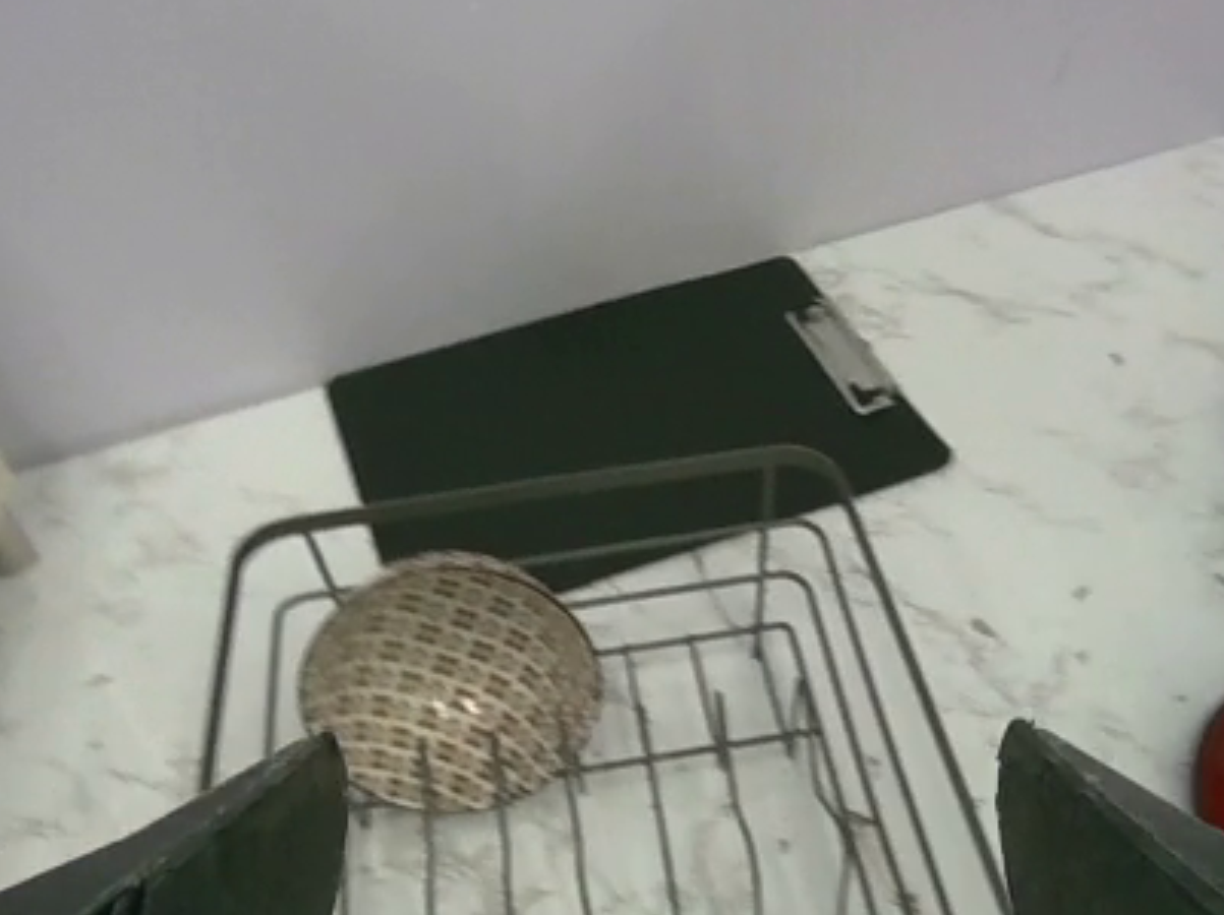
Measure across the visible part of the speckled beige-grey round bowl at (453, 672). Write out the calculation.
Physical span ≈ 10.5 cm
Edges: (374, 581), (530, 788)
Span in the image = sqrt((530 - 374)^2 + (788 - 581)^2) = 259 px
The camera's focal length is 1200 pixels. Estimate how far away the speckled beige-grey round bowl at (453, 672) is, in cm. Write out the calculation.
Distance from the camera = focal length * physical span / span in the image = 1200 * 10.5 / 259 = 48.6 cm
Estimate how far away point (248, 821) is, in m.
0.115
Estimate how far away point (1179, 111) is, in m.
0.824
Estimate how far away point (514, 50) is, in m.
0.611
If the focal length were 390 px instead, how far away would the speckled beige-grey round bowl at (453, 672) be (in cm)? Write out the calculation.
Distance from the camera = focal length * physical span / span in the image = 390 * 10.5 / 259 = 15.8 cm
